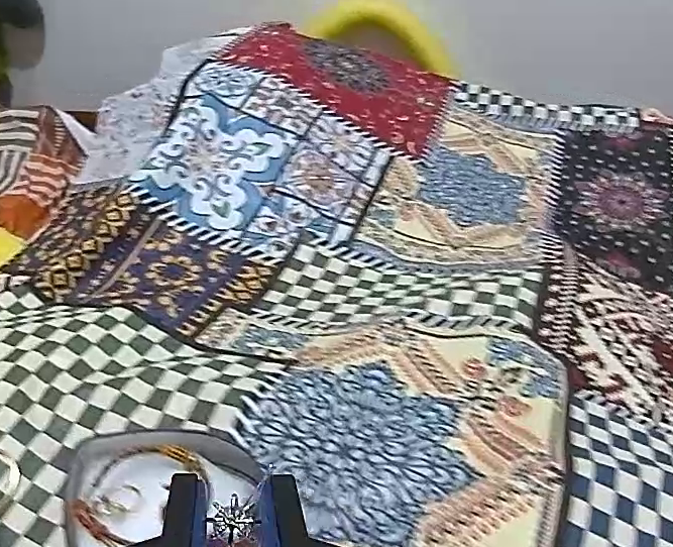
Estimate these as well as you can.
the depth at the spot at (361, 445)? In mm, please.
The camera is 312 mm from the spot at (361, 445).
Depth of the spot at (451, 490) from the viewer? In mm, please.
It's about 288 mm away.
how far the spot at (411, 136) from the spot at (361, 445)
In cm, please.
approx 42.3 cm
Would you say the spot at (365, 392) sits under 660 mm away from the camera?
Yes.
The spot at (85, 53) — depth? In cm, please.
It's about 151.9 cm away.
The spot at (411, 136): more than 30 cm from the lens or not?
Yes.
